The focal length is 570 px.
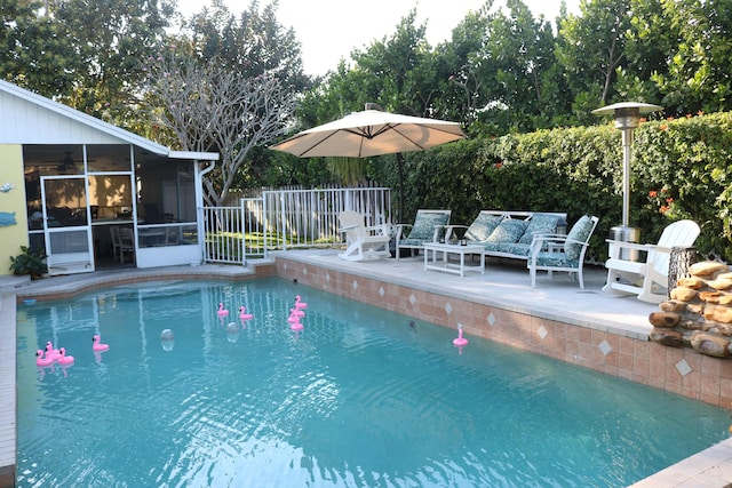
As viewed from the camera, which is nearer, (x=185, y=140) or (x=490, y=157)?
(x=490, y=157)

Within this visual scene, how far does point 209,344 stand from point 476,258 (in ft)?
16.5

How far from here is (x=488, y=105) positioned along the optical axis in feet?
45.5

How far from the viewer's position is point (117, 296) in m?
9.51

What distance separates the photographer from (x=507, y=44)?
1245 centimetres

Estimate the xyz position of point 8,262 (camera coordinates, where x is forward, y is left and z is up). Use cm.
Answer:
(1039, 646, -33)

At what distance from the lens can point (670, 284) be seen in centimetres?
531

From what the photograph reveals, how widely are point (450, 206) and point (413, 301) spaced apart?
3.50m

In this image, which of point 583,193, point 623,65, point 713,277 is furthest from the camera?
point 623,65

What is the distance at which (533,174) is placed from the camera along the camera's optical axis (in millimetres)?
8797

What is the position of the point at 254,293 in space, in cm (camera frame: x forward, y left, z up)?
(963, 187, -82)

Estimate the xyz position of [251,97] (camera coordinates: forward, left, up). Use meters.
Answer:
(18.05, 3.61, 4.60)

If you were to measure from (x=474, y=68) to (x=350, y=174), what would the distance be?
3893mm

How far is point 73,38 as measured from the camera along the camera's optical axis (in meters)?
17.6

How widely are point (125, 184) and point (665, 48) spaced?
10588mm

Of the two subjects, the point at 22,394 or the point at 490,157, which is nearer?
the point at 22,394

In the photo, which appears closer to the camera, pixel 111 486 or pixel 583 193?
pixel 111 486

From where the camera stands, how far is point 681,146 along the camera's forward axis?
6746 mm

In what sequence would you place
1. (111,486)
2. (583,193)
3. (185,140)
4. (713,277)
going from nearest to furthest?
1. (111,486)
2. (713,277)
3. (583,193)
4. (185,140)

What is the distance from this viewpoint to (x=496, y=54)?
41.6ft

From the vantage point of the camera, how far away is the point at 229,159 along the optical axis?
55.7 feet

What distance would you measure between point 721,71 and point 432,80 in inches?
269

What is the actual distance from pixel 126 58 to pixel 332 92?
24.5 ft
